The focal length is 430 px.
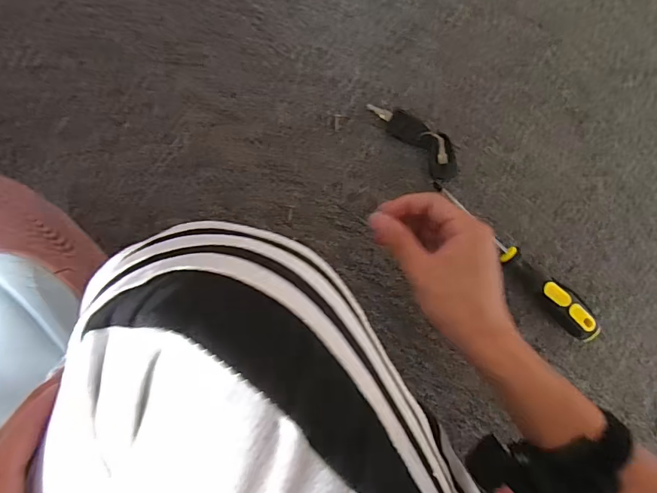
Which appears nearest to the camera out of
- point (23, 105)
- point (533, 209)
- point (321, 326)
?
point (321, 326)

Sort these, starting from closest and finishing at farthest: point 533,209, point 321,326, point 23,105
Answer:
point 321,326
point 23,105
point 533,209

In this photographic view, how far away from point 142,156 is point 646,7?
1.683 feet

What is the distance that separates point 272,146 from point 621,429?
337mm

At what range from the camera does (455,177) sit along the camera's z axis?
16.05 inches

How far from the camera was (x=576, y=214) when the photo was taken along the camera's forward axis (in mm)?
420

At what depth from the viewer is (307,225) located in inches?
15.50

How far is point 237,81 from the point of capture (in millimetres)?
388

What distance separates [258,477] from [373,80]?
1.138 feet

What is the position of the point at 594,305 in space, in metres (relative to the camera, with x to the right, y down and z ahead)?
(0.263, 0.058, 0.418)

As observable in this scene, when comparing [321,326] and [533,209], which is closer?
[321,326]

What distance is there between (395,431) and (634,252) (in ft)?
1.200

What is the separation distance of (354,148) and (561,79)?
22.1 centimetres

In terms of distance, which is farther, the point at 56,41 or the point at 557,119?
the point at 557,119

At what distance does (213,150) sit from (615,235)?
0.398 meters

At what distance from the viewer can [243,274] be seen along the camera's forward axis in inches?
6.66

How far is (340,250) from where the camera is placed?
39.6 centimetres

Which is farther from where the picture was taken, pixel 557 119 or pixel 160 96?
pixel 557 119

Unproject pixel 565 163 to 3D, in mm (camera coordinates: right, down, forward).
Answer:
(235, -83, 420)

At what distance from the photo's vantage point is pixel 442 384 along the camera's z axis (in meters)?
0.400

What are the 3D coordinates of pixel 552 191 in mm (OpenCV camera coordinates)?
(221, -54, 418)

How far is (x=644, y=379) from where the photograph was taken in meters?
0.422

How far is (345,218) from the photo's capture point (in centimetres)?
39.9
